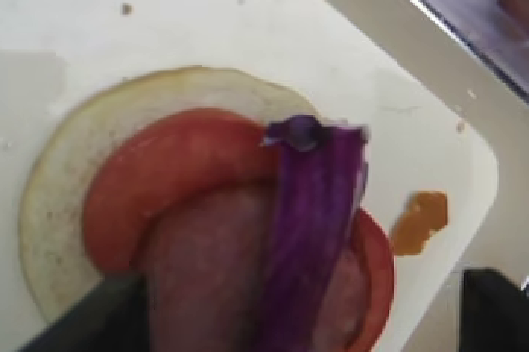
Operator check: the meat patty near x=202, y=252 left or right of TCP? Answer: Left.
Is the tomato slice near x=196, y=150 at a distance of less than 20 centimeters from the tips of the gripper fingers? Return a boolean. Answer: True
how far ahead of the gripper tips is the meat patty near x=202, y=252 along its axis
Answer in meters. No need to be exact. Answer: Approximately 0.06 meters.
